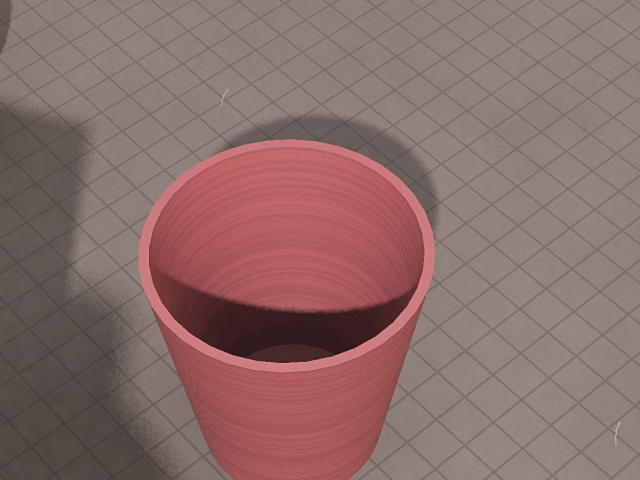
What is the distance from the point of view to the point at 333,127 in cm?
59.7

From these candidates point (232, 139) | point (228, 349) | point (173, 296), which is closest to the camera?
point (173, 296)

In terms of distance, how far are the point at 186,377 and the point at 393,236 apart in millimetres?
76

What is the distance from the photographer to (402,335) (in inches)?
17.06

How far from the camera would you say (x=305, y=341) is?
52.6 cm

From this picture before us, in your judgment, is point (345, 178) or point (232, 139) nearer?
point (345, 178)

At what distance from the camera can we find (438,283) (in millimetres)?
549

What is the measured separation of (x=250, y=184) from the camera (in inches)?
18.77

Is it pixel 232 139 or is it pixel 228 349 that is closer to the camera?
pixel 228 349

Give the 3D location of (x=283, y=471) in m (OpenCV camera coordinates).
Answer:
(-0.011, 0.072, 0.478)

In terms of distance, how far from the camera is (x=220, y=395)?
44.2 centimetres

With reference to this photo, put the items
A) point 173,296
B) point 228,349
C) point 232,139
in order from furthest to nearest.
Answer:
point 232,139 > point 228,349 > point 173,296

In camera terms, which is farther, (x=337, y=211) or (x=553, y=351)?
(x=553, y=351)

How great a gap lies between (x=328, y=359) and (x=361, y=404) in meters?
0.037

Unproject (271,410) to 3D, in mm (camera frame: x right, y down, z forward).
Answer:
(-14, 48, 440)

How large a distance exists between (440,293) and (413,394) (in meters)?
0.044

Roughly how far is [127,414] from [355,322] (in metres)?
0.082

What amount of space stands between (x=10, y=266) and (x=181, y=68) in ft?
0.375

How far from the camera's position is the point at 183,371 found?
0.450m

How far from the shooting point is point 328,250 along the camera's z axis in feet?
1.624

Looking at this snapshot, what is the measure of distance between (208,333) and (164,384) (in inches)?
1.29

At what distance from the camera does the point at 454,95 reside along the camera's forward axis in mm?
607

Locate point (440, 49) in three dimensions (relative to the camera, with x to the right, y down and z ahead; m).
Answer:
(0.049, -0.077, 0.623)
